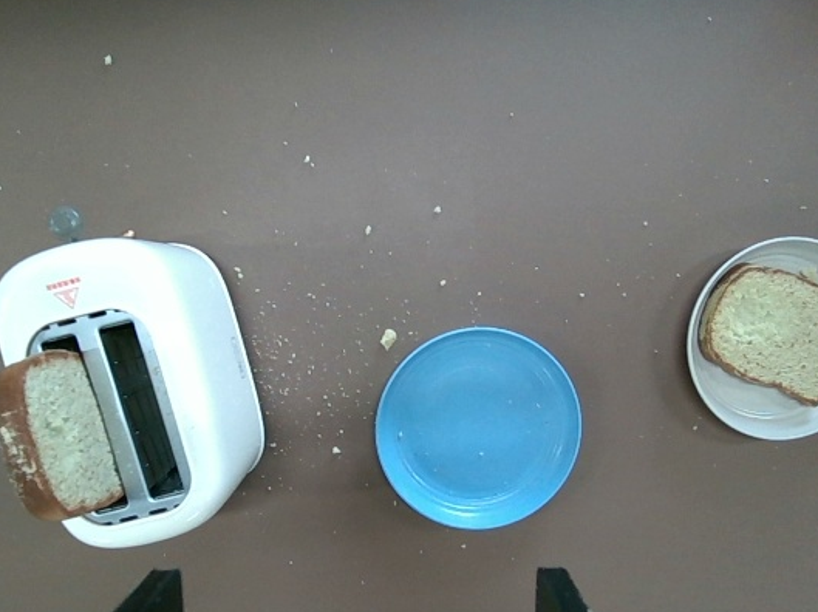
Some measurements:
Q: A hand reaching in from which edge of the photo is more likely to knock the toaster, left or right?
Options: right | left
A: left
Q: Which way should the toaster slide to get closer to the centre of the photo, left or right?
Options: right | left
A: right
